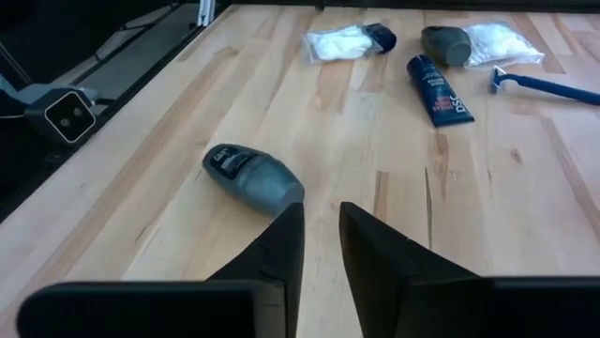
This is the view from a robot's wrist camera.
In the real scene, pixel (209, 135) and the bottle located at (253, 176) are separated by 0.12 metres, point to point.
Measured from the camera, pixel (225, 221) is 0.26 metres away.
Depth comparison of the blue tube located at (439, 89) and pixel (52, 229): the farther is the blue tube located at (439, 89).
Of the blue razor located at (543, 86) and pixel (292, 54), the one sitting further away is pixel (292, 54).
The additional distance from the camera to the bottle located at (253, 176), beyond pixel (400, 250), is 0.17 metres.
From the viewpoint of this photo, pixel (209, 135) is 0.34 metres away.
